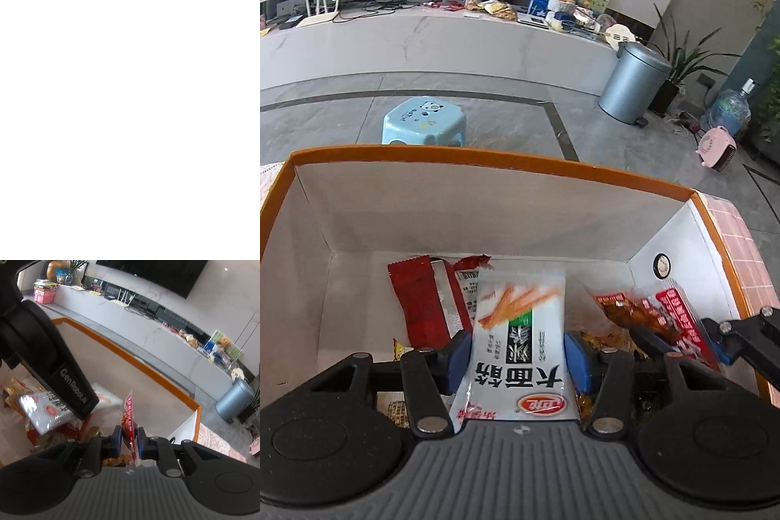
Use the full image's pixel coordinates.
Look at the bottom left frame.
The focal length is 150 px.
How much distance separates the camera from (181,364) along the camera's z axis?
1.47 metres

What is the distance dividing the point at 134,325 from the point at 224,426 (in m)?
1.36

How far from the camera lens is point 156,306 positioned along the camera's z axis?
1.53m

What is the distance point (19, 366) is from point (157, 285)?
1.68 metres

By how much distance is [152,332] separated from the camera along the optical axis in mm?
1440

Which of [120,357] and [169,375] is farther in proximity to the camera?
[169,375]

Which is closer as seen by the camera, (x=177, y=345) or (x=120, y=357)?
(x=120, y=357)

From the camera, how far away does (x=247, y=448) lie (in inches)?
43.78

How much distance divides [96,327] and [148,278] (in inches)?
31.54

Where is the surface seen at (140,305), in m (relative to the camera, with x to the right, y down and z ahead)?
(0.125, -0.982, 1.556)

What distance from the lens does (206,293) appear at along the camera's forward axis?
1.18m

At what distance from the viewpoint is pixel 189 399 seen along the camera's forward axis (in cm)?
21.6

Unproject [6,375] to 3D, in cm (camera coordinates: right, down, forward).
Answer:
(-21.5, -2.7, 19.4)

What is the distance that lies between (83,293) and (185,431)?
1905mm

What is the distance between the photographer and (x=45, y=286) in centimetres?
140.2

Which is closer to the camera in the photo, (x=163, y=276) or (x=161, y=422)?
(x=161, y=422)

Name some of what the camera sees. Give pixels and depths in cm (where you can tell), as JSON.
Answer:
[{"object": "thin red snack packet", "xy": [129, 420], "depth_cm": 12.7}, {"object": "white packet", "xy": [44, 408]}, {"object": "box", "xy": [132, 360], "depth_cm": 23.0}]

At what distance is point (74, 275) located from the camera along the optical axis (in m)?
1.55
